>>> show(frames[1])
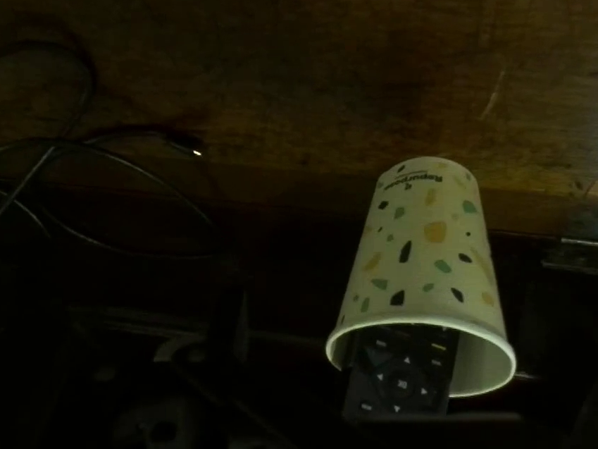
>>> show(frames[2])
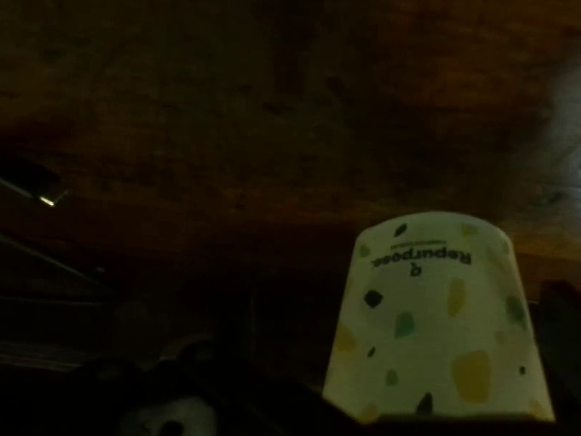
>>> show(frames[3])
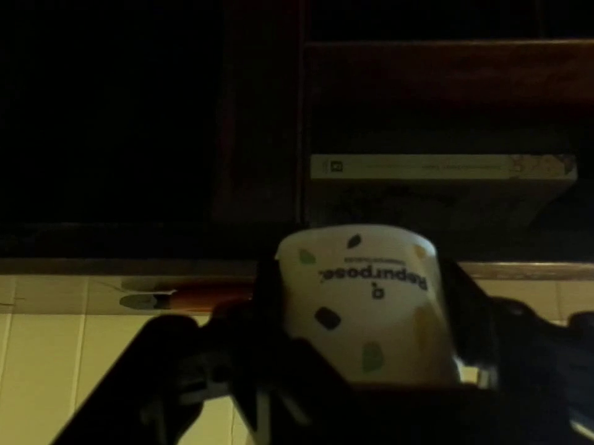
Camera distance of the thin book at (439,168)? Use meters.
0.379 m.

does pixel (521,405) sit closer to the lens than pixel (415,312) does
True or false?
True.

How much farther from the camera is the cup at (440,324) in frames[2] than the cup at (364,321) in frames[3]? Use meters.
0.032 m.

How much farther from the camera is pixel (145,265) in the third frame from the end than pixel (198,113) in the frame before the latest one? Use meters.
0.308 m.

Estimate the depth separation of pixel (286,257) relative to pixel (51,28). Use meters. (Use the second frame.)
0.096 m.

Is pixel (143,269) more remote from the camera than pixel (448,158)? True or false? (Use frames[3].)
False.

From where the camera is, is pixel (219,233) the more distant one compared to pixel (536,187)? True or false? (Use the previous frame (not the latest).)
True.

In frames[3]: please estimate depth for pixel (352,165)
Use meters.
0.385 m.

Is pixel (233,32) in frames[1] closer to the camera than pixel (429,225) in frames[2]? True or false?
False.

